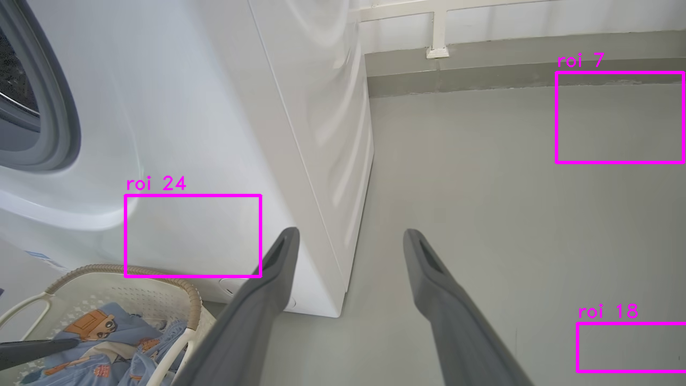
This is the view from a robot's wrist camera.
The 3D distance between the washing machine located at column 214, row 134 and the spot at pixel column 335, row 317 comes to 296 millimeters.
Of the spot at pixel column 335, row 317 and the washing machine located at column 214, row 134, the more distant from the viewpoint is the spot at pixel column 335, row 317.
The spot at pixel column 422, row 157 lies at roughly 626 millimeters from the camera.
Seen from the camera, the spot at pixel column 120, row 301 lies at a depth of 423 millimeters.
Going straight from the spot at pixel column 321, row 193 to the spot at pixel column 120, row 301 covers 411 millimeters.
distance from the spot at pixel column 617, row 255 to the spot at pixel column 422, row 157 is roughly 376 millimeters
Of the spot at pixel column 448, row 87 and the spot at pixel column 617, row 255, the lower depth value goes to the spot at pixel column 617, row 255.
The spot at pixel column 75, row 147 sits 234 millimeters from the camera.
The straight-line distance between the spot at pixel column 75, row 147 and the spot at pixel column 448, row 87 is 884 millimeters.
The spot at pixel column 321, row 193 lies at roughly 283 millimeters from the camera.
